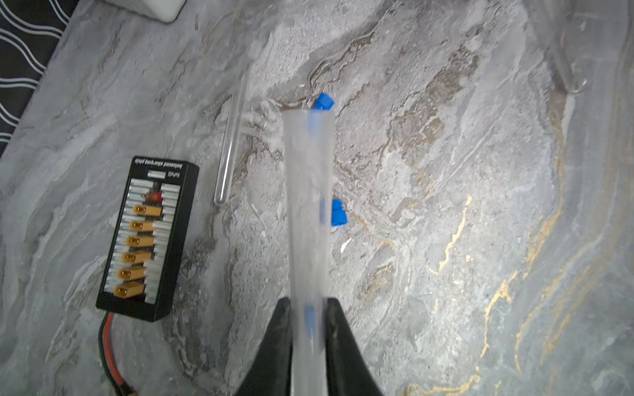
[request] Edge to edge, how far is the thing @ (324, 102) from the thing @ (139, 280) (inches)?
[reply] 5
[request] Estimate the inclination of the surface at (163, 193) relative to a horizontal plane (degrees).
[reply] 5
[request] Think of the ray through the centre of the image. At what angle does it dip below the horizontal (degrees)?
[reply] 78
